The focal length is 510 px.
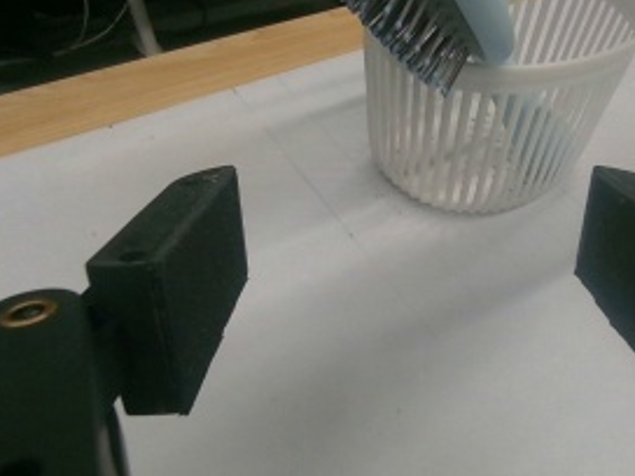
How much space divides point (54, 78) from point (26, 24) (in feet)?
0.53

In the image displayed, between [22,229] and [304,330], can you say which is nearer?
[304,330]

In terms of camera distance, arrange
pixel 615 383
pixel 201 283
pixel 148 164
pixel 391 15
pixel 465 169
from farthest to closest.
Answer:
pixel 148 164 > pixel 465 169 > pixel 615 383 > pixel 391 15 > pixel 201 283

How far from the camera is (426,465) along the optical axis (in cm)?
18.7

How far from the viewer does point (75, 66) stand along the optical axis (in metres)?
1.59

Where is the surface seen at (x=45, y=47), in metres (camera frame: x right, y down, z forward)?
(-0.743, -0.527, 1.505)

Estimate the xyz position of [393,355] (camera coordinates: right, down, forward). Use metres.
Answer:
(0.033, 0.051, 0.217)

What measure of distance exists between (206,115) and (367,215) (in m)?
0.13

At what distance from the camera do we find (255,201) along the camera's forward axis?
281 millimetres

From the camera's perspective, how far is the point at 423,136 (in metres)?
0.23

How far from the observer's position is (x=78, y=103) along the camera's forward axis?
0.38 meters

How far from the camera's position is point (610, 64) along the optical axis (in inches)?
7.91

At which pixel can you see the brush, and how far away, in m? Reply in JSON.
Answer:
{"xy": [442, 5], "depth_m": 0.155}

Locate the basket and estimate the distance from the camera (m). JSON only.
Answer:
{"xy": [512, 143], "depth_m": 0.223}

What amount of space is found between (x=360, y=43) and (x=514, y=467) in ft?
1.12

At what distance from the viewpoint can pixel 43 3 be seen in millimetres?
1615

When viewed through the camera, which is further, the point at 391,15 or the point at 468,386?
the point at 468,386

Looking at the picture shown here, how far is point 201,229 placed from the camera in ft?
0.30

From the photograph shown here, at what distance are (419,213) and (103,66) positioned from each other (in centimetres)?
155.8
